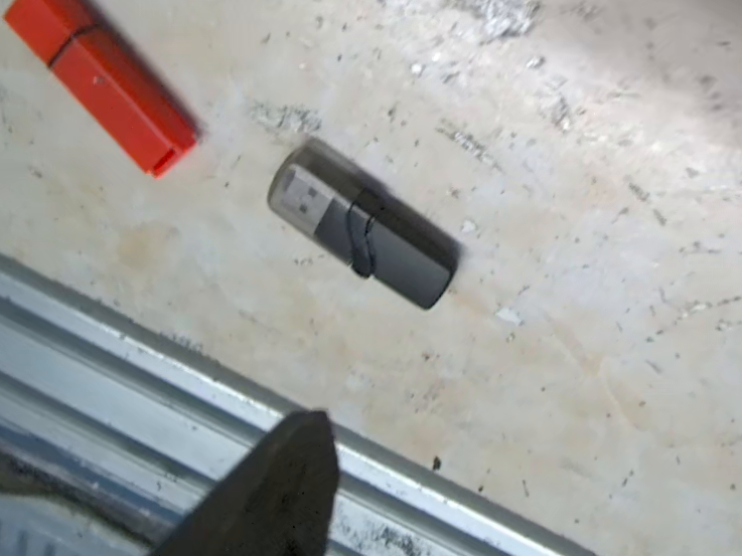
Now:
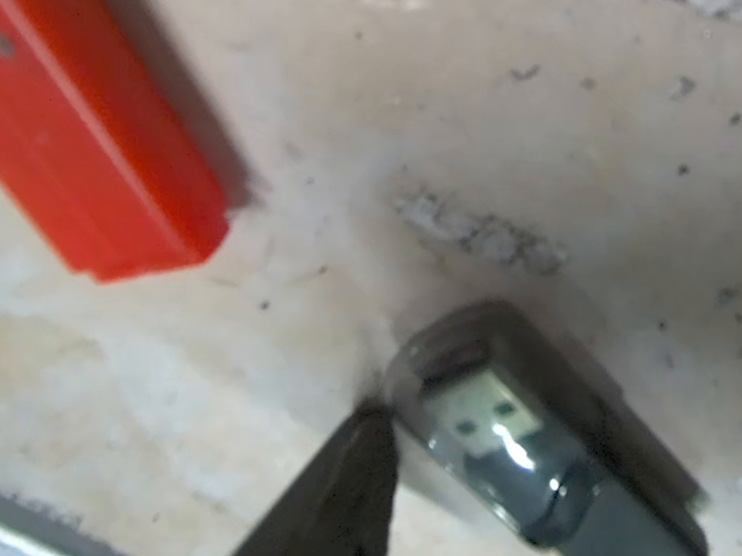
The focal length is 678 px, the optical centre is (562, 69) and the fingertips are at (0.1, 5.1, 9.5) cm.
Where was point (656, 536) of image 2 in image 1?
[419, 258]
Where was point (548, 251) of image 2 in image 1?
[313, 116]
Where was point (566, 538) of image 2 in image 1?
[373, 265]
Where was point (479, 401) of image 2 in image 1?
[301, 189]
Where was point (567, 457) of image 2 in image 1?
[345, 210]
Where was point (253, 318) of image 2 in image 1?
[225, 193]
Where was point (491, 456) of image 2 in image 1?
[321, 224]
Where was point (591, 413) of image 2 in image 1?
[356, 191]
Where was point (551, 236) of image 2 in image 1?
[310, 108]
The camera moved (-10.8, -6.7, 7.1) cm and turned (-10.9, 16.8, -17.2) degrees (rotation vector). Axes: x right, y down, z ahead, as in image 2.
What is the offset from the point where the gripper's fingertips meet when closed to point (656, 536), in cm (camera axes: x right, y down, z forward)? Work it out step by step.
In image 1: (419, 258)
Lens distortion: small
With the camera's turn undone = (419, 258) rotated by (10.9, -16.8, 17.2) degrees = (164, 54)
Parallax in x = 164 - 656 = -492 px
Pixels from centre = 164 - 562 = -398 px
Depth = (focal length * move right - pixels from centre * move ahead) / parallax = (678 * (-10.8) - (-398) * 7.1) / (-492) = (-7322.4 - (-2825.8)) / (-492) = -4496.6 / (-492) = 9.1 cm
Right of the camera: about 1.3 cm
Down from the camera: about 5.9 cm
From the fingertips = (right, down, depth) - fingertips = (1.3, 5.9, 9.1) - (0.1, 5.1, 9.5) = (1.2, 0.8, -0.4) cm
If I closed now, would that point be between the fingertips? yes
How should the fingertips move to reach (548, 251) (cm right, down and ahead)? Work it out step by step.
In image 1: (313, 116)
Lens distortion: small
With the camera's turn undone = (313, 116) rotated by (10.9, -16.8, 17.2) degrees = (65, -140)
Parallax in x = 65 - 548 = -483 px
Pixels from centre = 65 - 562 = -497 px
Depth = (focal length * move right - pixels from centre * move ahead) / parallax = (678 * (-10.8) - (-497) * 7.1) / (-483) = (-7322.4 - (-3528.7)) / (-483) = -3793.7 / (-483) = 7.9 cm
Right of the camera = (x - centre x) * depth / focal length = (548 - 562) * 7.9 / 678 = -0.2 cm
Down from the camera = (y - centre y) * depth / focal length = (251 - 69) * 7.9 / 678 = 2.1 cm
From the fingertips = (right, down, depth) - fingertips = (-0.2, 2.1, 7.9) - (0.1, 5.1, 9.5) = (-0.3, -3.0, -1.6) cm
If I closed now, would that point be between the fingertips? no
